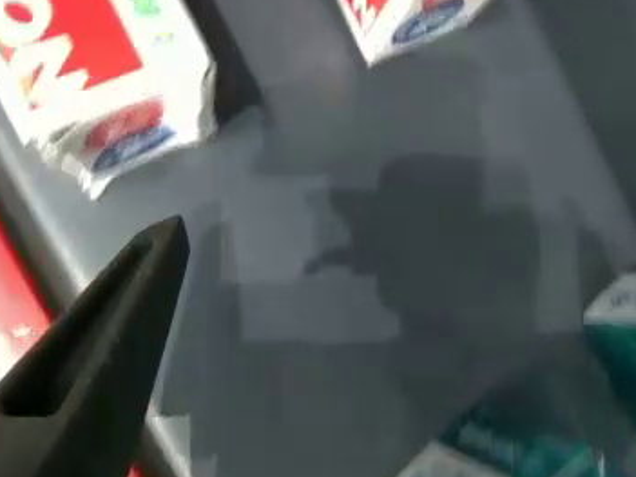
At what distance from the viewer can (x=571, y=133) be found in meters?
0.188

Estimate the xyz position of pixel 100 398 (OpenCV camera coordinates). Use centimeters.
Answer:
(-3.1, 2.3, 8.6)

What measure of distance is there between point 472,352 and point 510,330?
0.014 m

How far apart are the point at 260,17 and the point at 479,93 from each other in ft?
0.231

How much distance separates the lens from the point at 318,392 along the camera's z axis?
0.173 meters

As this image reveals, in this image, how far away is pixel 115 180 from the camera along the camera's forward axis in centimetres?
16.5

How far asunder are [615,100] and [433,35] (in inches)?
2.69

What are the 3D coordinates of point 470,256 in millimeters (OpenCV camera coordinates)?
(48, 6, 182)

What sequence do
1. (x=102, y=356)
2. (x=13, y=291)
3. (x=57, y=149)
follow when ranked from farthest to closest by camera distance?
(x=13, y=291) → (x=57, y=149) → (x=102, y=356)

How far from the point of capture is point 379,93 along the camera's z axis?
0.180 meters

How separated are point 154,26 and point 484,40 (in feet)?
0.367

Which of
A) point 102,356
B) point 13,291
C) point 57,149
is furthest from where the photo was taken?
point 13,291

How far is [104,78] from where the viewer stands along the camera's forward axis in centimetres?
11.2

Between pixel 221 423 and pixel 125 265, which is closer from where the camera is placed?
pixel 125 265

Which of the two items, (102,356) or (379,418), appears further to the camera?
(379,418)

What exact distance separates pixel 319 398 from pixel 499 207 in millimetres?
81

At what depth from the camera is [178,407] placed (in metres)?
0.163

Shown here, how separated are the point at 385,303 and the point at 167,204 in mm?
69

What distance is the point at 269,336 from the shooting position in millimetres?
171

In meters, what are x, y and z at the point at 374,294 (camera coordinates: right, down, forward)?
(0.017, 0.017, 0.180)

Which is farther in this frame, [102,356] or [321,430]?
[321,430]

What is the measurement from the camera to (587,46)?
192 millimetres

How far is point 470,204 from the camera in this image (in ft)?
0.600
